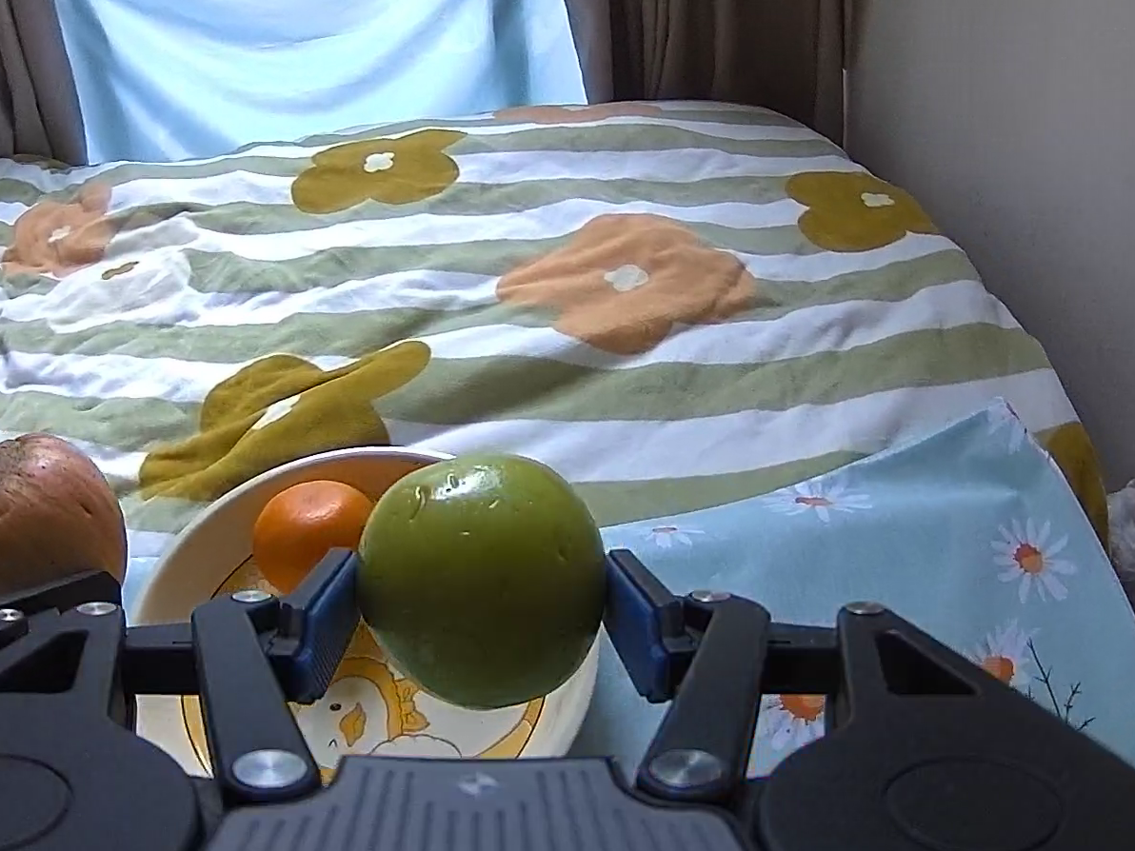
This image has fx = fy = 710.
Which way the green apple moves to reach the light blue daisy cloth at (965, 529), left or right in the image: right.
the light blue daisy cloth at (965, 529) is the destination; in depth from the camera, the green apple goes farther
